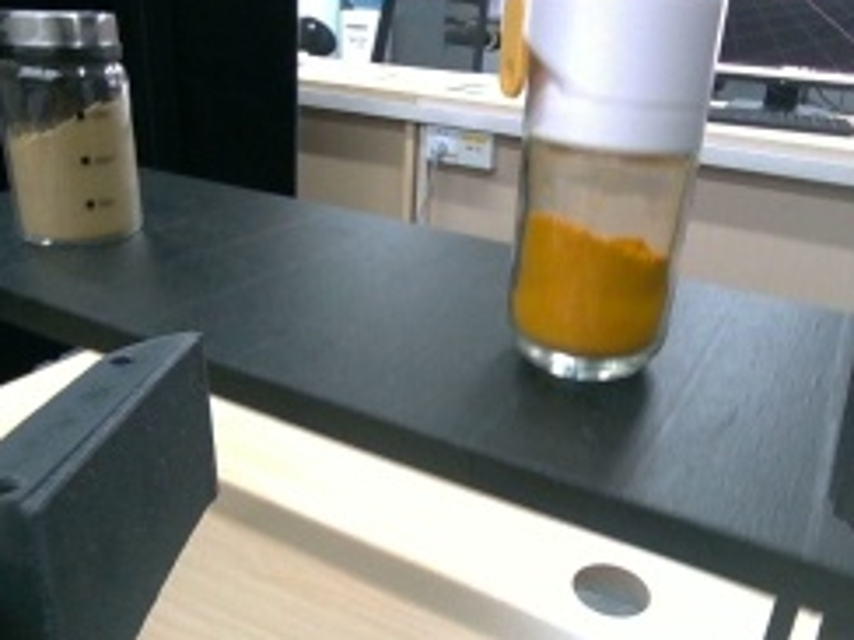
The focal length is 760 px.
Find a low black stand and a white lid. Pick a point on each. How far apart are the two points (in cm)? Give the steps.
Low black stand: pixel (376, 333), depth ~ 31.5 cm
White lid: pixel (621, 68), depth ~ 24.9 cm
Gap across the image ~ 12.4 cm
Depth gap = 31.5 - 24.9 = 6.6 cm
Total distance = sqrt(gap across the image**2 + depth gap**2) = sqrt(12.4**2 + 6.6**2) = 14.0 cm
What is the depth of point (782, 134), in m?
1.641
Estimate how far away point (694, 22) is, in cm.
24.8
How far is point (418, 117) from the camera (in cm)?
199.5
